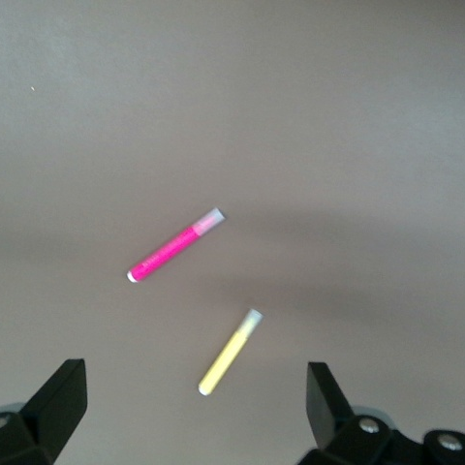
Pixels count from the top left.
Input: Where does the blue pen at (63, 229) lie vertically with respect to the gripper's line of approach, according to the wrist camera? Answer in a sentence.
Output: There isn't a blue pen in this view.
